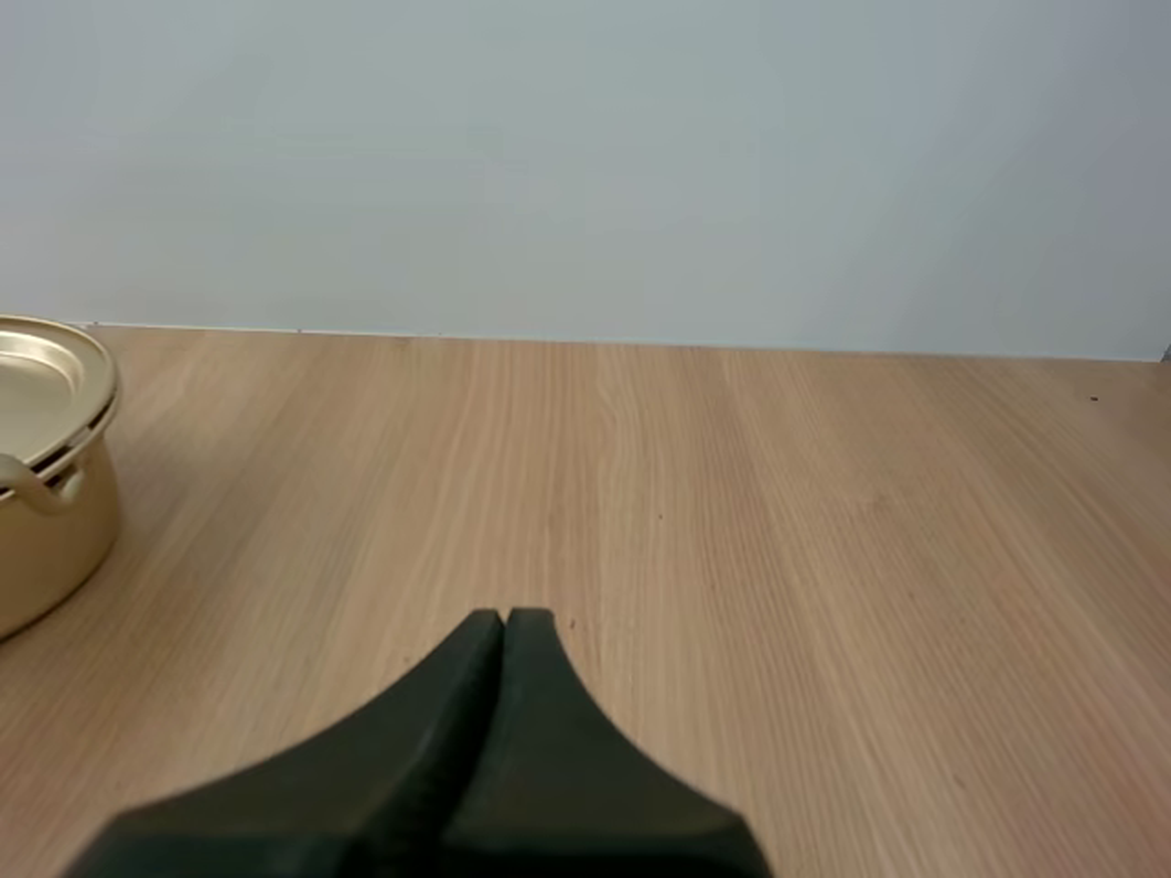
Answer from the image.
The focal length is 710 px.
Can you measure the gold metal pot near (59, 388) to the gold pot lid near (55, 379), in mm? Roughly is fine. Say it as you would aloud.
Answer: nine millimetres
